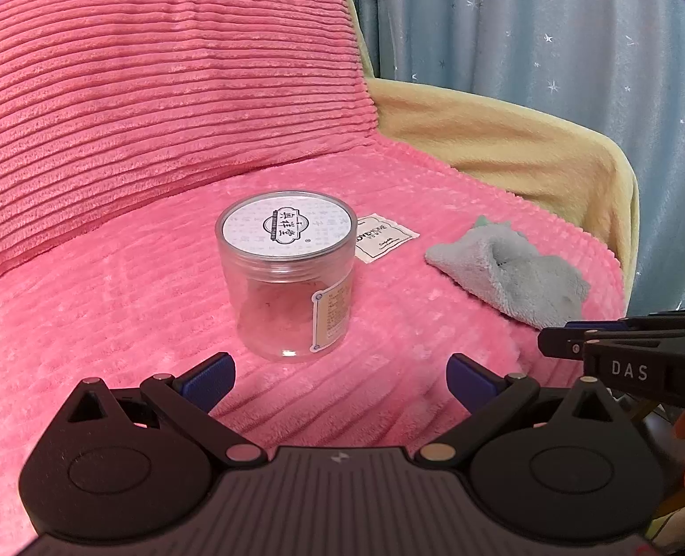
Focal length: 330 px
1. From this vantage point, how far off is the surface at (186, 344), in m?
About 0.214m.
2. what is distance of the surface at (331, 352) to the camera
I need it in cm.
About 22.4cm.
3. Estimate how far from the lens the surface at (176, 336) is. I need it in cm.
About 21.9cm.
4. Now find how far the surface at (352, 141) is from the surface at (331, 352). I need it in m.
About 0.495m.
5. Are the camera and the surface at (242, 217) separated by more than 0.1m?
Yes.
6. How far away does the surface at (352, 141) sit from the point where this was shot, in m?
About 0.604m.
